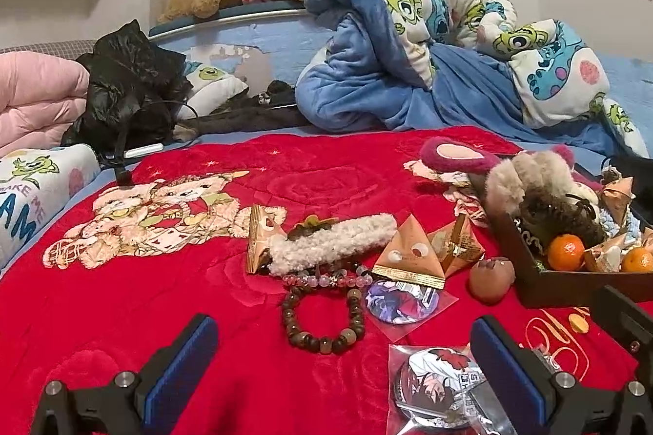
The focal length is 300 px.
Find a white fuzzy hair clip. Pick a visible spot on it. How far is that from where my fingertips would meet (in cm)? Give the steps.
Where the fingertips would meet: pixel (343, 305), depth ~ 13.1 cm
White fuzzy hair clip: pixel (332, 243), depth ~ 24.3 cm
Ahead = object depth - fingertip depth = 24.3 - 13.1 = 11.2 cm
Right of the fingertips ~ -0.9 cm
Down from the fingertips ~ -2.2 cm
Straight-line distance = sqrt(ahead**2 + right**2 + down**2) = sqrt(11.2**2 + (-0.9)**2 + (-2.2)**2) = 11.4 cm
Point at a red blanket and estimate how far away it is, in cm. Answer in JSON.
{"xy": [265, 401], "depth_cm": 14.2}
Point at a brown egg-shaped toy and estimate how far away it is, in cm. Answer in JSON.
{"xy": [491, 279], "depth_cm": 20.2}
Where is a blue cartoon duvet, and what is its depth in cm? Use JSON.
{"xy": [441, 55], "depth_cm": 81.1}
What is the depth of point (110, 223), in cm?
32.7
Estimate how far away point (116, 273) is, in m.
0.230
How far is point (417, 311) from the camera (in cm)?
20.0
